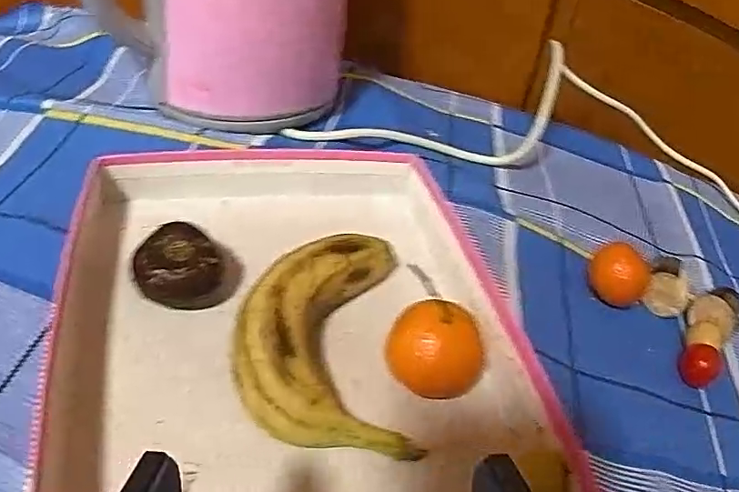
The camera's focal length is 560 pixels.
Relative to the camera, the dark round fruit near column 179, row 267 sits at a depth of 237 millimeters.
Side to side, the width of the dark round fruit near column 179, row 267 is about 43 millimeters.
